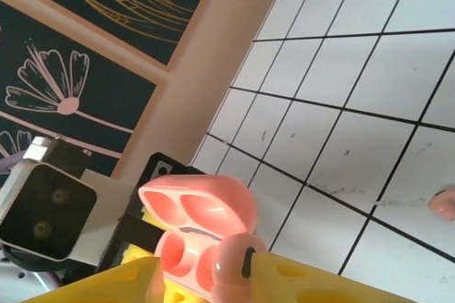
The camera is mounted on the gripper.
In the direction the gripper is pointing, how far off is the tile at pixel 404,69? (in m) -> about 0.309 metres
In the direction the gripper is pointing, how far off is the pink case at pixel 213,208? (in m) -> about 0.027 metres
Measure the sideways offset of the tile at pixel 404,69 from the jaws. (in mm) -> right by 216 millimetres
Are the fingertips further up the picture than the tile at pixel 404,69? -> no
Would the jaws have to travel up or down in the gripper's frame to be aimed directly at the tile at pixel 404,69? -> down
